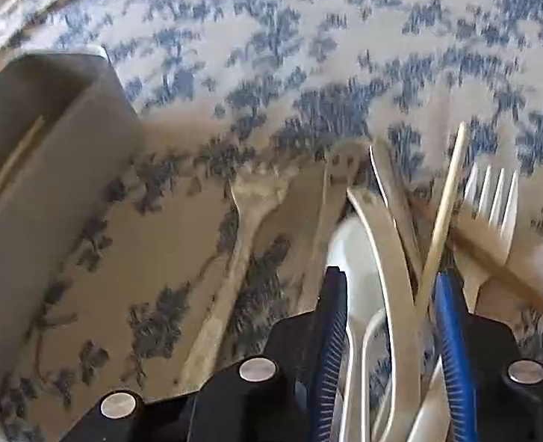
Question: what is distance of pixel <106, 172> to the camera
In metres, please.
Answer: roughly 0.247 m

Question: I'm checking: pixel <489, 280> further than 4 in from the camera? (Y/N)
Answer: Y

